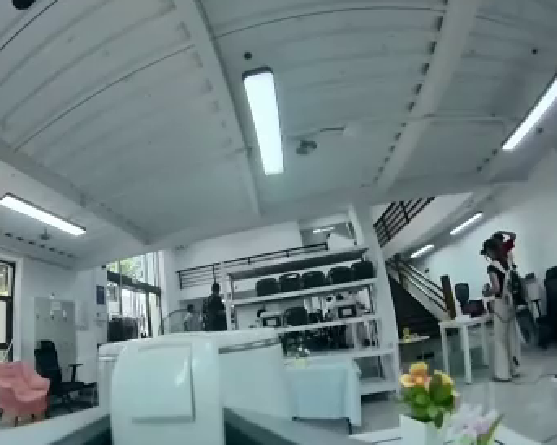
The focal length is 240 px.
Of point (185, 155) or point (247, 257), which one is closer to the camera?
point (185, 155)

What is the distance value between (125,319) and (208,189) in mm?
3258

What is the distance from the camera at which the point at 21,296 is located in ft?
7.753

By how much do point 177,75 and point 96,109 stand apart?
28.26 inches

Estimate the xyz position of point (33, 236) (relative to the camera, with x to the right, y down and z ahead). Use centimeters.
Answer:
(-381.5, -3.3, 266.5)

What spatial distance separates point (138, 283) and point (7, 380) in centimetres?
326.1

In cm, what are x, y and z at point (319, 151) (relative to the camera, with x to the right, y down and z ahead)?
(49.1, -82.5, 310.9)

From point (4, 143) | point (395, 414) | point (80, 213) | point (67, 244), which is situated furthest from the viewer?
point (67, 244)

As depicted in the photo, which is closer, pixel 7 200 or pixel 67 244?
pixel 7 200

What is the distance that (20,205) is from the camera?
62.61 inches

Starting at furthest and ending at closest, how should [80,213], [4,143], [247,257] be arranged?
1. [247,257]
2. [80,213]
3. [4,143]

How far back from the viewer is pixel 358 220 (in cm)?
382.4

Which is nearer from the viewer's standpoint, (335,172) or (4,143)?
(4,143)

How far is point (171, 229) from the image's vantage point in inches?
154.23

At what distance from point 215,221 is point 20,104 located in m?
3.019

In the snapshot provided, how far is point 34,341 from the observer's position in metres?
2.107

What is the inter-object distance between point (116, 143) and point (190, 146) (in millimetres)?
741

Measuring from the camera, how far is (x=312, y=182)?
12.141 feet

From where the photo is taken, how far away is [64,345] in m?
2.611

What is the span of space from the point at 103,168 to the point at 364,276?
3.285m

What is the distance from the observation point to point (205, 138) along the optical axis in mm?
2413

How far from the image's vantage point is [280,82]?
2.104 metres

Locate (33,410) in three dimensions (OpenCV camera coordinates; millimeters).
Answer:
(-2808, 2195, 1341)
